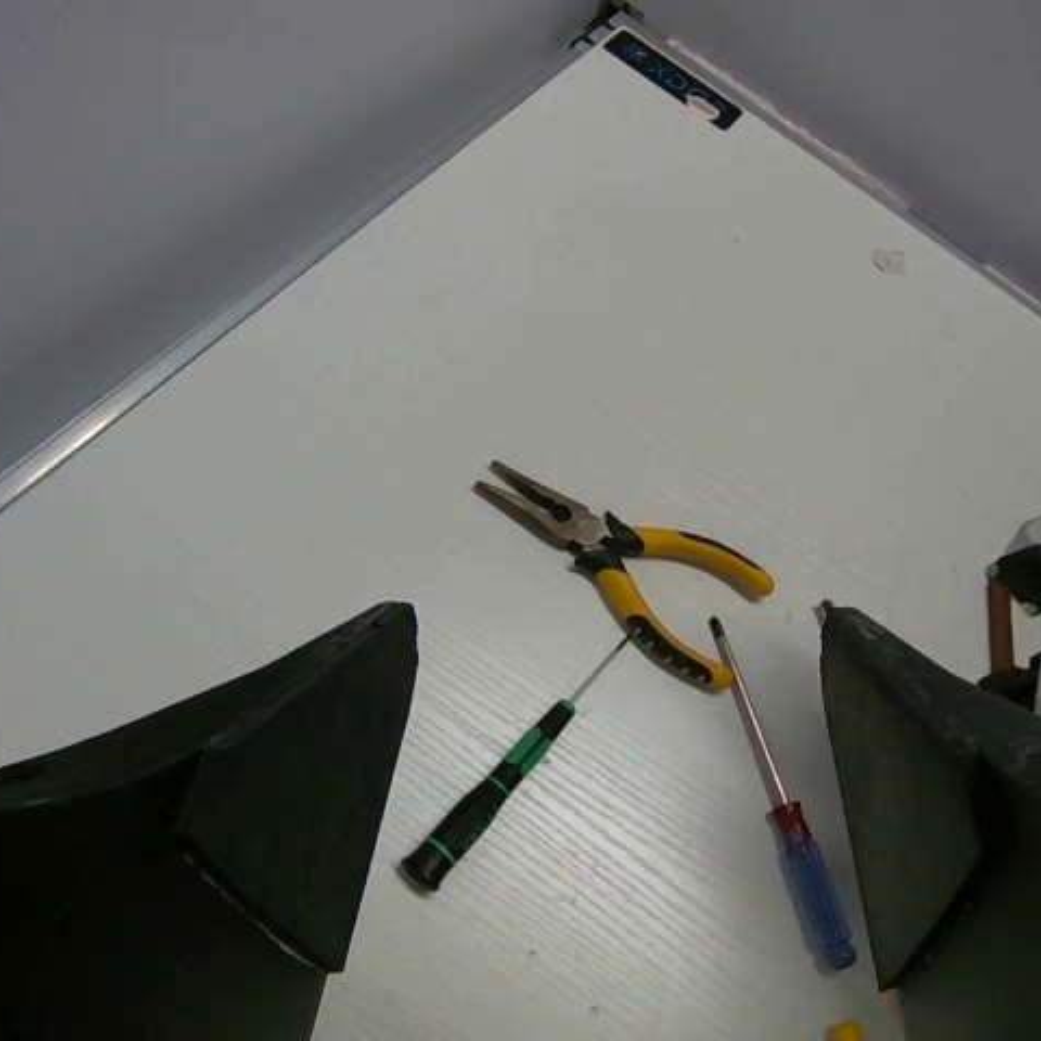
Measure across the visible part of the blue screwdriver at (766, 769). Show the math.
Real span ~ 16.8 cm
Edge pixels: (709, 627), (845, 967)
Span in the image = sqrt((845 - 709)**2 + (967 - 627)**2) = 366 px
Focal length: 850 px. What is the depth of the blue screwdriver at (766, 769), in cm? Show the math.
Depth = focal length * real span / span in the image = 850 * 16.8 / 366 = 39.0 cm
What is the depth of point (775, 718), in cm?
43.0
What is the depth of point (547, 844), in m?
0.371
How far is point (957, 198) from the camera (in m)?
0.657
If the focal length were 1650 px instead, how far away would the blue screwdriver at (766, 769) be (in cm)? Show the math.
Depth = focal length * real span / span in the image = 1650 * 16.8 / 366 = 75.7 cm
